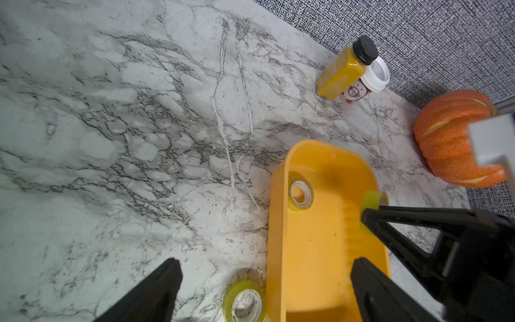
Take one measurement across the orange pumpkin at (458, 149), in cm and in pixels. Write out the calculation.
Physical size ≈ 20.4 cm
Edge pixels: (451, 92), (463, 186)
Size in pixels = sqrt((463 - 451)^2 + (186 - 92)^2) = 95 px
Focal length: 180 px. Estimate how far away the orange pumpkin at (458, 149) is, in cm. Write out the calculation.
Depth = focal length * physical size / size in pixels = 180 * 20.4 / 95 = 38.7 cm
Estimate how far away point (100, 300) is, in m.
0.161
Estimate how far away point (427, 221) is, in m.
0.142
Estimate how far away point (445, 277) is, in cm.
12.3
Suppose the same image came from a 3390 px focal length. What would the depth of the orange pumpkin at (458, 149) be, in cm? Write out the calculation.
Depth = focal length * physical size / size in pixels = 3390 * 20.4 / 95 = 728.0 cm
